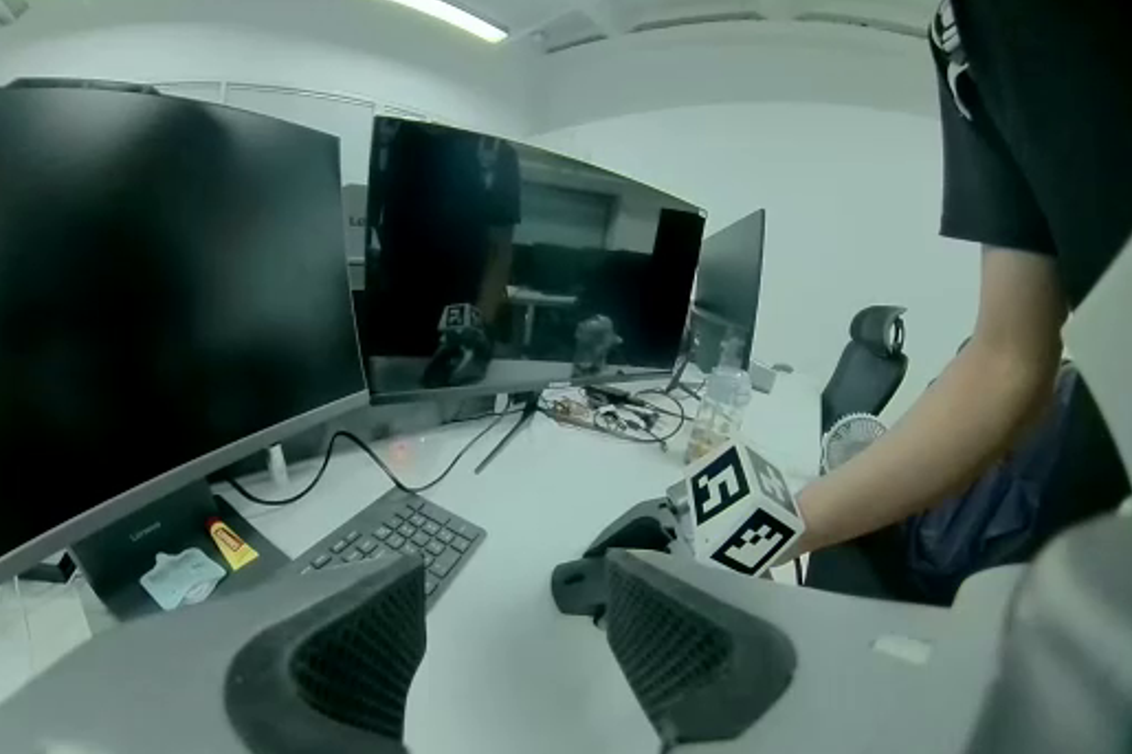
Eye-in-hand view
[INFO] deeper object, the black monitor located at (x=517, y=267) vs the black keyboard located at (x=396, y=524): black monitor
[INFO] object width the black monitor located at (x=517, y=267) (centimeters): 36.1
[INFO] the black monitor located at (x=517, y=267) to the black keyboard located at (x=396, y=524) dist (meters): 0.370
